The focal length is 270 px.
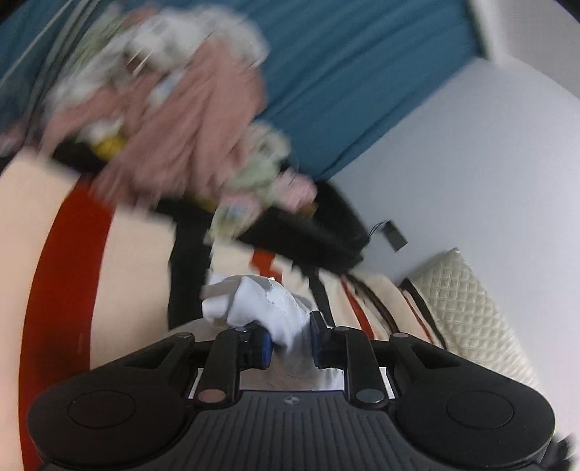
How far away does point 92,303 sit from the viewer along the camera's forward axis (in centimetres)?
26.7

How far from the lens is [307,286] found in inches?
27.64

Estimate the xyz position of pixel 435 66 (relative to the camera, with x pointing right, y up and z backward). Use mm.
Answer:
(912, 1191, -1254)

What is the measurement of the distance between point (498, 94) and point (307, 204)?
1.503m

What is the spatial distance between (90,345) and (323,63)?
1.506m

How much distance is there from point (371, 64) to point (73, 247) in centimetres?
160.0

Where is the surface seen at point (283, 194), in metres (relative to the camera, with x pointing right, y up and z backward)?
(-0.050, 0.282, -1.318)

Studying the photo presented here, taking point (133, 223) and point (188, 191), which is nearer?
point (133, 223)

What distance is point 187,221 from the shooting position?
490 mm

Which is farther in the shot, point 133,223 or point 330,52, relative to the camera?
point 330,52

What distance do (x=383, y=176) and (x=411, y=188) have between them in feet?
0.640

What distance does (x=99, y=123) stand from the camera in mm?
661

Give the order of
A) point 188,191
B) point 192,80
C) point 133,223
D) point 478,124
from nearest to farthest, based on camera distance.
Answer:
point 133,223
point 192,80
point 188,191
point 478,124

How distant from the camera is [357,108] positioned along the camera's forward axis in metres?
1.438

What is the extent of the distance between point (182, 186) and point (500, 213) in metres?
1.511

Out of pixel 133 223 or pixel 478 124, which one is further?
pixel 478 124

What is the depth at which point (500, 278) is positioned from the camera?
3.573 feet

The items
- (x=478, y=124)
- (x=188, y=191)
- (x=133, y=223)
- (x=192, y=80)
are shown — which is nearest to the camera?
(x=133, y=223)

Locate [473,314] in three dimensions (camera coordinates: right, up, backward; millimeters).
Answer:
(910, -317, -1123)

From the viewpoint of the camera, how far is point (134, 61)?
2.044 ft

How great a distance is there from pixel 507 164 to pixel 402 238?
2.585 feet

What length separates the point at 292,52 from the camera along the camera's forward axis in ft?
3.752

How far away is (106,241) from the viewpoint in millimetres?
326
